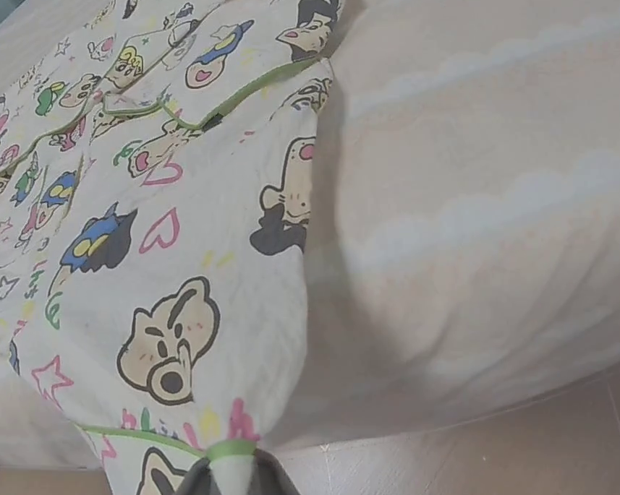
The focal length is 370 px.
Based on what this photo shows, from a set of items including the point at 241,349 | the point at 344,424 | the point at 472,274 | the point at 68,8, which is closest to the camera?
the point at 241,349

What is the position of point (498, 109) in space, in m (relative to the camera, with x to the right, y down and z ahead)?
(0.086, -0.061, 0.160)

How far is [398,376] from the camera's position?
0.575 ft

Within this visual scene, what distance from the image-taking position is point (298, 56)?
19.8cm

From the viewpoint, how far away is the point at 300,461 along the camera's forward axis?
0.506 m

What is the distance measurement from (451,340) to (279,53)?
0.559 feet

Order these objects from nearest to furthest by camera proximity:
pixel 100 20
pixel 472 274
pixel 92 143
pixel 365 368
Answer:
pixel 472 274
pixel 365 368
pixel 92 143
pixel 100 20

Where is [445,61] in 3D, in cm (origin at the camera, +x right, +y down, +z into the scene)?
(7.2, -9.3, 18.1)

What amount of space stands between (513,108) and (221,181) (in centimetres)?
13.3

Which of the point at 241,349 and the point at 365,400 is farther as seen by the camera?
the point at 365,400

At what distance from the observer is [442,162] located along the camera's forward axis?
0.157m

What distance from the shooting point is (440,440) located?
469mm

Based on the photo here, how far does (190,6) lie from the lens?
291 mm

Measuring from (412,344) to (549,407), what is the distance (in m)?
0.432

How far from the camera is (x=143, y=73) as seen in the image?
285 mm

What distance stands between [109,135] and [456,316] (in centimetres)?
24.3

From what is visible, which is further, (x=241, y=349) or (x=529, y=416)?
(x=529, y=416)

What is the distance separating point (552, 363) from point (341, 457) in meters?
0.392

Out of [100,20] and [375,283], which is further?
[100,20]

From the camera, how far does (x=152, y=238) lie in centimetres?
14.9

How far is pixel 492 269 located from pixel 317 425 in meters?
0.132

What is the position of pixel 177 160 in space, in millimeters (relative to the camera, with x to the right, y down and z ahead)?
(-65, -44, 178)

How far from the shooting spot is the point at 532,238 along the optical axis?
14.0 centimetres
